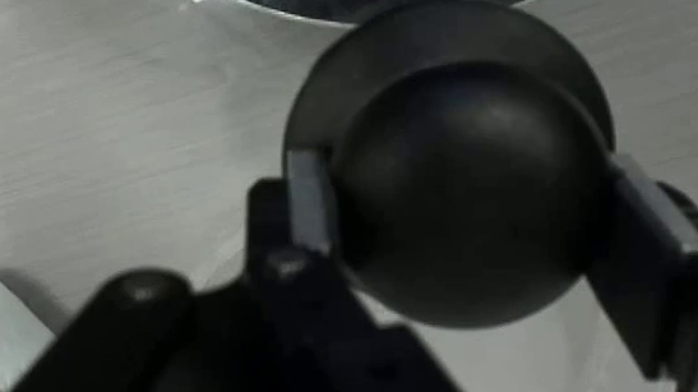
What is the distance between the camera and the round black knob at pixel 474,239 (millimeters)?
157 mm from the camera.
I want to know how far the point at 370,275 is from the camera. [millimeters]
The point at 370,275 sits about 160 mm away.
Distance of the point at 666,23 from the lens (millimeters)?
Its depth is about 437 mm.
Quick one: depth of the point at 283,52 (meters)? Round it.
Roughly 0.43 m from the viewpoint.
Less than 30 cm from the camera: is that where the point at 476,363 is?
no
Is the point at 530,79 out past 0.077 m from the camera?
yes
